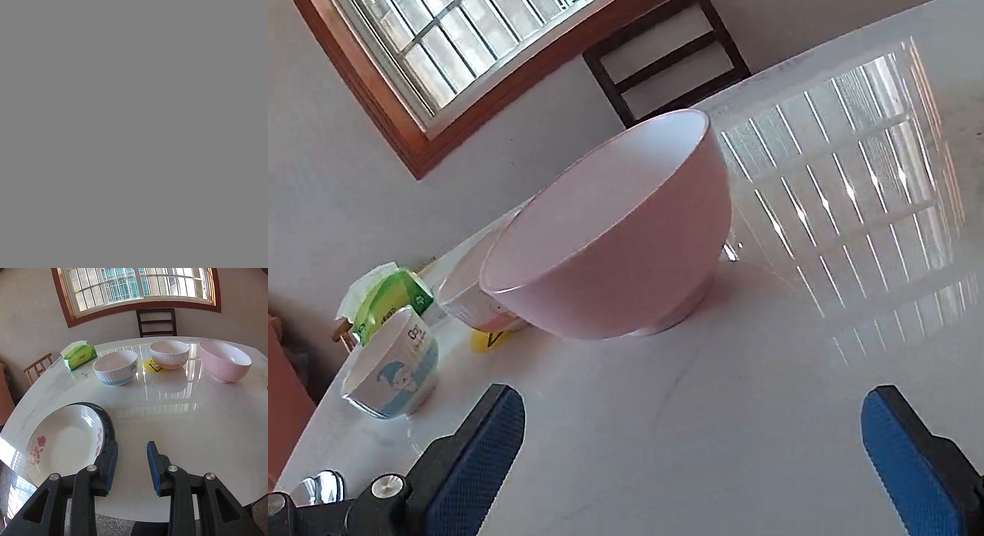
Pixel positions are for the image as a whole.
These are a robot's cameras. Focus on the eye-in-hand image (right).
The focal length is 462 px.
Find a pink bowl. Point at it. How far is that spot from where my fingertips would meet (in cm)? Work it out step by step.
Where the fingertips would meet: at (696, 390), depth: about 12.9 cm
Pink bowl: at (620, 242), depth: about 17.6 cm
Ahead = object depth - fingertip depth = 17.6 - 12.9 = 4.7 cm
Right of the fingertips: about -2.9 cm
Down from the fingertips: about -4.5 cm
Distance = sqrt(ahead^2 + right^2 + down^2) = sqrt(4.7^2 + (-2.9)^2 + (-4.5)^2) = 7.1 cm
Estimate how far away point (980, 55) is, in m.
0.30
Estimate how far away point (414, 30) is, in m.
1.20
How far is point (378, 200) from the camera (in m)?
1.32
